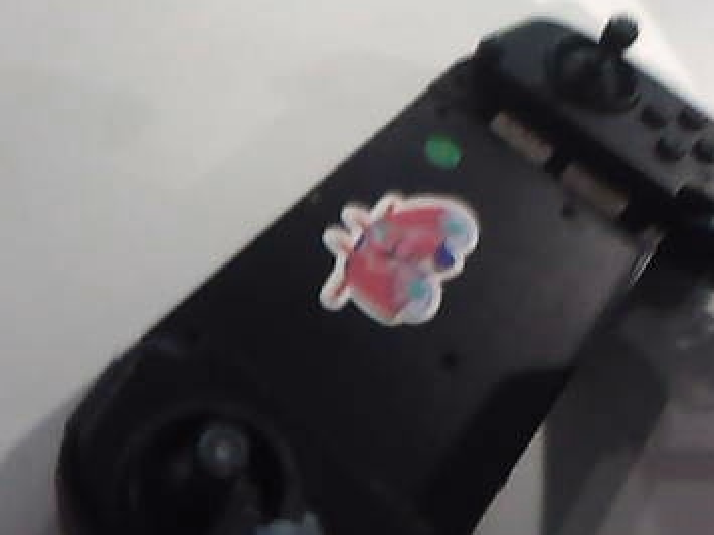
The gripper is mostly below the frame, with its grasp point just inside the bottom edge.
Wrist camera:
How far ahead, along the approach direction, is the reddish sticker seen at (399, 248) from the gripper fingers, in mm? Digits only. 129
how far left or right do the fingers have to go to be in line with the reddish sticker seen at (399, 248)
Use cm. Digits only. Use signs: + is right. 1.9
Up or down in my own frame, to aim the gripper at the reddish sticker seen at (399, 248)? down
